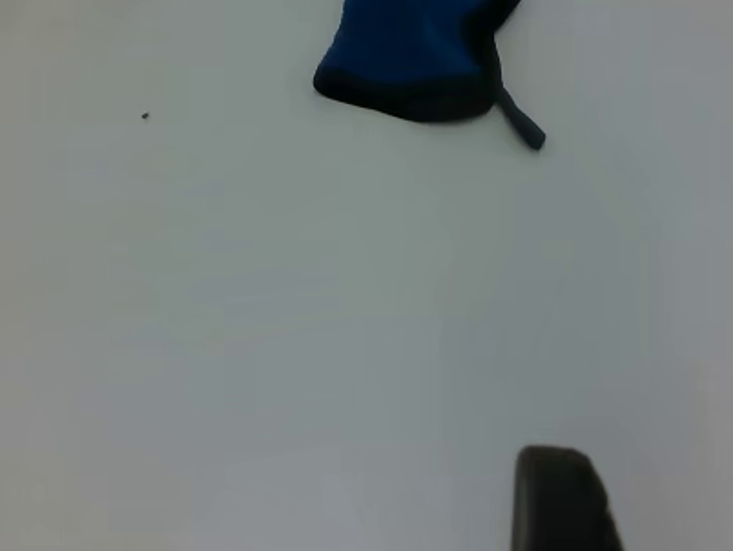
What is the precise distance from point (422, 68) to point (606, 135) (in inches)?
4.01

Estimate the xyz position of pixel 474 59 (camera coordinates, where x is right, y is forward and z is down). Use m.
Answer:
(0.058, 0.590, -0.116)

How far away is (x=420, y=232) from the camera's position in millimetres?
549

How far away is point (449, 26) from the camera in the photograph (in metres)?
0.599

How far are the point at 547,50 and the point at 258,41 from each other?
0.160 m

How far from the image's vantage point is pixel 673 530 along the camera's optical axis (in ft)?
1.551

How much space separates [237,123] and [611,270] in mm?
209

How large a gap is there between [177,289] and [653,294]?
22.7cm

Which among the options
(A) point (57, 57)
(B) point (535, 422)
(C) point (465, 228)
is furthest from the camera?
(A) point (57, 57)

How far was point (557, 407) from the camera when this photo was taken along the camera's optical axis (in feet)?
1.645

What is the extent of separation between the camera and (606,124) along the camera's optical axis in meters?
0.574

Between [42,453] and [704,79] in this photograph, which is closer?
[42,453]

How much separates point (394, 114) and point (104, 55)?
0.169m

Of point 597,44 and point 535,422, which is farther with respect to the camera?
point 597,44

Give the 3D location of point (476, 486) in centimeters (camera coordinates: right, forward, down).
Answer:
(4.7, 48.5, 9.1)

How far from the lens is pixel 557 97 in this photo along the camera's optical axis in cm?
58.4

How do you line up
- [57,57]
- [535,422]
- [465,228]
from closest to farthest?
[535,422] < [465,228] < [57,57]

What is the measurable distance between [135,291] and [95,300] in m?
0.020

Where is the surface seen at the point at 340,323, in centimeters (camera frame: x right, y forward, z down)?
(-1.3, 52.7, 2.3)

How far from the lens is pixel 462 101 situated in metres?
0.581

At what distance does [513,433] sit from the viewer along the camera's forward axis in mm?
496

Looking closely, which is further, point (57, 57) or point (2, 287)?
point (57, 57)

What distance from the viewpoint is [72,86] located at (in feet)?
1.988
